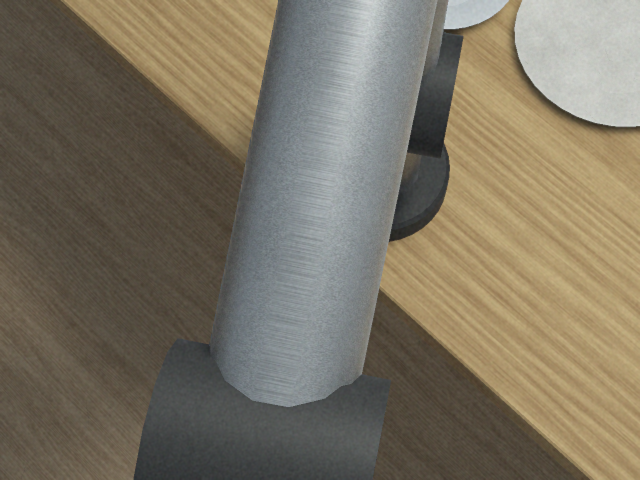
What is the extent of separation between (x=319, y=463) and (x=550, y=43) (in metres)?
0.82

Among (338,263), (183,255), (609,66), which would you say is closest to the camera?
(338,263)

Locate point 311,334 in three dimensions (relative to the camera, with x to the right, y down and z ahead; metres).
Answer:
(-0.004, 0.048, 0.654)

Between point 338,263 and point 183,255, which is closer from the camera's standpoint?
point 338,263

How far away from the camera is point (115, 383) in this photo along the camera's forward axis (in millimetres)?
1856

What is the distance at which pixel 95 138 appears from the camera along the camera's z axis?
2.02m

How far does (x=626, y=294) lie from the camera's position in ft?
4.09

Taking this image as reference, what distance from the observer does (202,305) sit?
190.7cm

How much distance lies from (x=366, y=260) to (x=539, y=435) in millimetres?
584

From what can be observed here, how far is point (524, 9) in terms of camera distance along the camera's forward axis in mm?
1367

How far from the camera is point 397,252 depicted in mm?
1265

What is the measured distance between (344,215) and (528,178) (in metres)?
0.68

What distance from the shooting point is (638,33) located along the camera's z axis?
136.8 centimetres

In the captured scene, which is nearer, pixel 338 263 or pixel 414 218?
pixel 338 263

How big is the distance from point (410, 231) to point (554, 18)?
0.988 ft

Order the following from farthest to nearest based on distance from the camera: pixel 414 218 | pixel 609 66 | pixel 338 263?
pixel 609 66
pixel 414 218
pixel 338 263

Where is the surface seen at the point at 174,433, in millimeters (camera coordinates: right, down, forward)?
(-73, 97, 645)

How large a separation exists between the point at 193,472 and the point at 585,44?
2.818 ft

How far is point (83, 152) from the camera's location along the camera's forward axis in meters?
2.01

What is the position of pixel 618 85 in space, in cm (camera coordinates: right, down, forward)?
(31.1, -16.1, 134.1)

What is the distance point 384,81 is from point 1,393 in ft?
4.34

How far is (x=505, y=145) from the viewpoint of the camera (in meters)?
1.31
